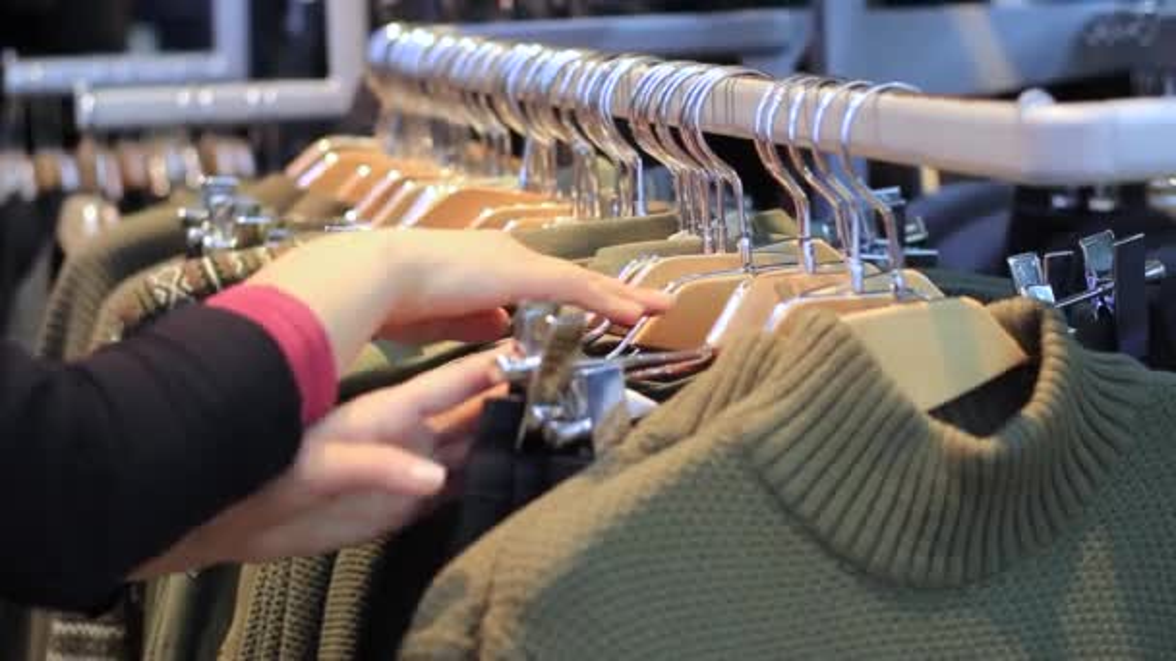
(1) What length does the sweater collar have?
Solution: 0.24 m
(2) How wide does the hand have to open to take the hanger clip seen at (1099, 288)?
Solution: 0.07 m
